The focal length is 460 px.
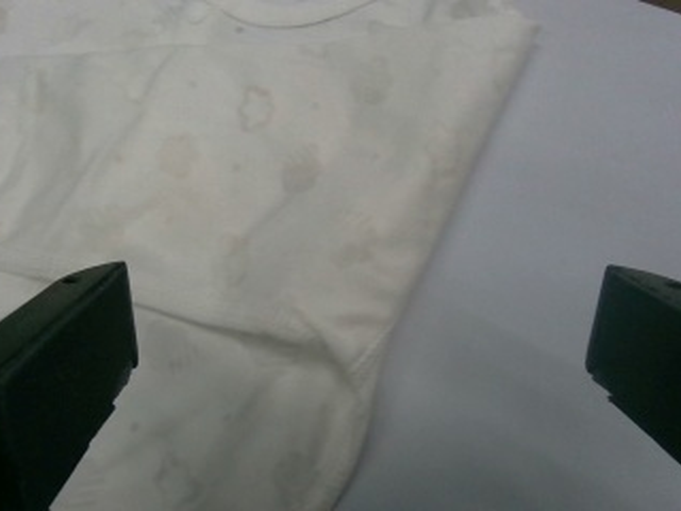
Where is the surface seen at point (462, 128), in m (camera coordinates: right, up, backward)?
(0.040, 0.041, -0.153)

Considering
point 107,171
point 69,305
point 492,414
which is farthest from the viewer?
point 107,171

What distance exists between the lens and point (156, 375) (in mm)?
140

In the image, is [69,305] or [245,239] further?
[245,239]

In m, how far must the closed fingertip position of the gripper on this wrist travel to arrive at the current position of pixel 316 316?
0.021

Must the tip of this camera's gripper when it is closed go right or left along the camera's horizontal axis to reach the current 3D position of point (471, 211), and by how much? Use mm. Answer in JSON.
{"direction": "right", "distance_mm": 38}

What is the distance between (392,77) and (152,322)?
11.5 cm

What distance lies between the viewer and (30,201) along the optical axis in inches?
6.03

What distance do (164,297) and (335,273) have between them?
0.188 feet

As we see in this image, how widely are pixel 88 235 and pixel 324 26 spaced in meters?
0.112

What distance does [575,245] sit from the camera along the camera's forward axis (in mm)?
141

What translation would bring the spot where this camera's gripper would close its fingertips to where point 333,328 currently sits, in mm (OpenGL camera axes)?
(-5, -14, -13)

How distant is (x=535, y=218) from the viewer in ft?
0.475

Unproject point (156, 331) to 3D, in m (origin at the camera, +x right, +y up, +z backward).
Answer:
(-0.059, -0.024, -0.144)

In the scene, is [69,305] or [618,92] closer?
[69,305]

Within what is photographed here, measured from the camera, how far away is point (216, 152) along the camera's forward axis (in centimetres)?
15.7

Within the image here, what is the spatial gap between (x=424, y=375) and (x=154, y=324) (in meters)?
0.085

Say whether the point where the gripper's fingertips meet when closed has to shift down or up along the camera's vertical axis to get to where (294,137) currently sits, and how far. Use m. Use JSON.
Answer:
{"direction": "up", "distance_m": 0.047}

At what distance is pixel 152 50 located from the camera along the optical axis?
0.172 metres

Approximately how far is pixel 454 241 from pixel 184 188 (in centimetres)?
8.9

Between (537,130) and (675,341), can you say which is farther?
(537,130)

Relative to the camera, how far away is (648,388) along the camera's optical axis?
0.266 ft

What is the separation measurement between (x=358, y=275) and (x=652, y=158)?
3.91 inches

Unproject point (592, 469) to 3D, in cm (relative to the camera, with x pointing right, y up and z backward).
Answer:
(6.6, -5.6, -12.4)

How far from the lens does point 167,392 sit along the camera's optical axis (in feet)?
0.453

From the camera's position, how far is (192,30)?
175 millimetres

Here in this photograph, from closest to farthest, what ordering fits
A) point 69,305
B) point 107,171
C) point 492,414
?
1. point 69,305
2. point 492,414
3. point 107,171
